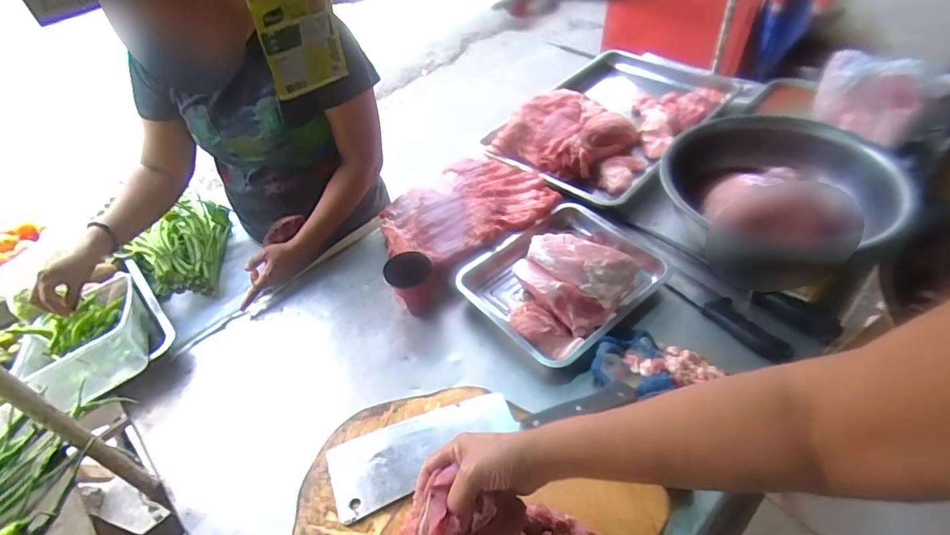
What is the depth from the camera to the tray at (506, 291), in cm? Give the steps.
Edges: (503, 331), (620, 230)
Physical size across the line of sight: about 26.5 cm
Size in the image = sqrt((620 - 503)^2 + (331 - 230)^2) = 155 px
Focal length: about 490 px
Distance from the camera = focal length * physical size / size in the image = 490 * 26.5 / 155 = 83.8 cm
